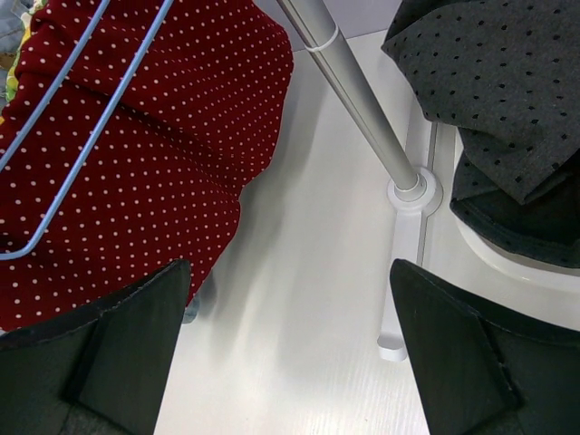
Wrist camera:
* **remaining stroke from the fingertips to the red dotted cloth at 190,133:** 216 mm
* **fingertips to the grey dotted cloth at 490,67:** 274 mm
* **the red dotted cloth at 190,133 L/R of the fingertips:** Left
